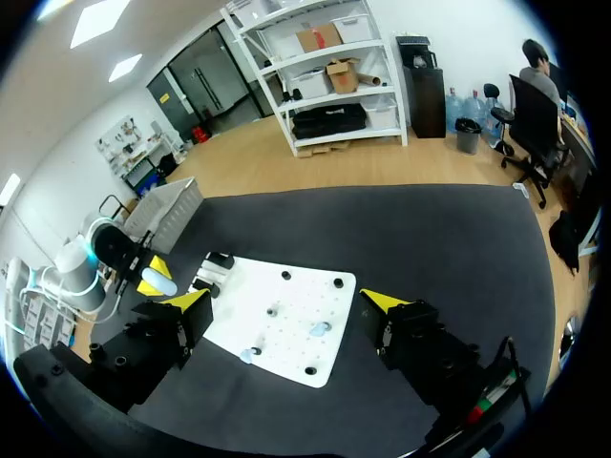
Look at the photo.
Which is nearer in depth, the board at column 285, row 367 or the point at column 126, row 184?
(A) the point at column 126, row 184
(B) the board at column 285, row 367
(B) the board at column 285, row 367
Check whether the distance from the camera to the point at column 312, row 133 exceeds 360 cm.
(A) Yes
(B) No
(B) No
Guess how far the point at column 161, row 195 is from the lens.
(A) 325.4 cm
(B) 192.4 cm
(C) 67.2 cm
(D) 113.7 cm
(C) 67.2 cm
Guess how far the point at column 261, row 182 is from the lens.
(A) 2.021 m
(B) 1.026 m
(A) 2.021 m
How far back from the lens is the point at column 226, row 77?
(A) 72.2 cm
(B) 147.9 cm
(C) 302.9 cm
(C) 302.9 cm
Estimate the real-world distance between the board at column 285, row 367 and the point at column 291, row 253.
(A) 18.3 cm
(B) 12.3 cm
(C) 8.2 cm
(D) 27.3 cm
(A) 18.3 cm
